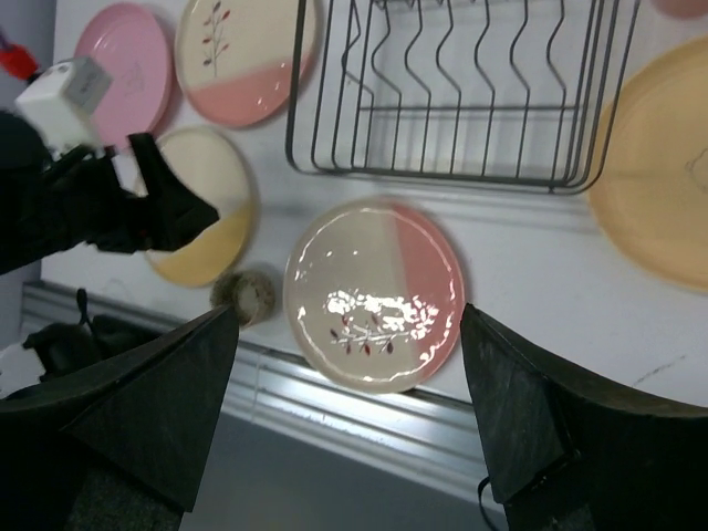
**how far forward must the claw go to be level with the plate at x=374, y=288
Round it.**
Close to 8 inches.

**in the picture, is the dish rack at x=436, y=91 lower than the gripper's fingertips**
No.

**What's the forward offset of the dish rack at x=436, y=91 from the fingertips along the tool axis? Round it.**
Approx. 13 inches.

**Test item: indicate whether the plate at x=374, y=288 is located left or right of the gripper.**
Looks like right.

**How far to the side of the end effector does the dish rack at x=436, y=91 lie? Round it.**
My estimate is 3 inches to the right.

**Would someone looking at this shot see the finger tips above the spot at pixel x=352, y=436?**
Yes.

